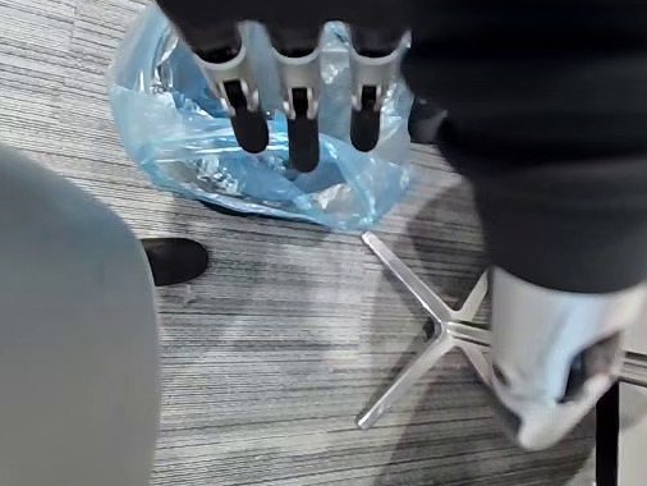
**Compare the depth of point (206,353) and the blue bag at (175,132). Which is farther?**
Point (206,353).

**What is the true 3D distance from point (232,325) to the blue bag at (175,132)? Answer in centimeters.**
34.5 cm.

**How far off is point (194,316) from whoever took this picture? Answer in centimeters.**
55.8 cm.

